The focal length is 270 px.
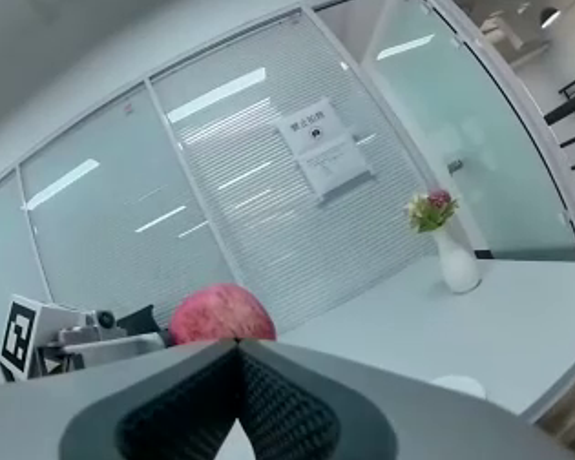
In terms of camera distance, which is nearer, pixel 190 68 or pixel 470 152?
pixel 190 68

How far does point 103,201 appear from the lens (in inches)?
52.05

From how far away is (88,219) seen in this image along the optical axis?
1.308m

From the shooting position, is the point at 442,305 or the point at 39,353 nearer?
the point at 39,353

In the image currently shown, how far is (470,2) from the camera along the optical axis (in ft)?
7.632

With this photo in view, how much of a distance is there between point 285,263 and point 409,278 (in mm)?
563

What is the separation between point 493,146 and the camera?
1585mm

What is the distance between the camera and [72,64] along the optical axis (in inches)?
54.48

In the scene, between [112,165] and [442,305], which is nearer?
[442,305]

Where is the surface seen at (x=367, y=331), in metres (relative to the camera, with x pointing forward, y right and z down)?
(0.868, 0.262, 0.326)

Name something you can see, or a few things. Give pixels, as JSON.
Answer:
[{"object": "plate", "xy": [459, 386]}, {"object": "apple", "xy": [221, 316]}]

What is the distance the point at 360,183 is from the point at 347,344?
820 millimetres

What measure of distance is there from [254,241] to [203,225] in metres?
0.272

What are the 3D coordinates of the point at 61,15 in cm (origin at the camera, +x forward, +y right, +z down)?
(140.0, -179.5, -175.1)

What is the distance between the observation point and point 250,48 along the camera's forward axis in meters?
1.435

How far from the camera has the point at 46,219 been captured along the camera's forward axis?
1289mm

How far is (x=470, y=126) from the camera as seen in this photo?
1.605 m

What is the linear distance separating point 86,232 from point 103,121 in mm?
686
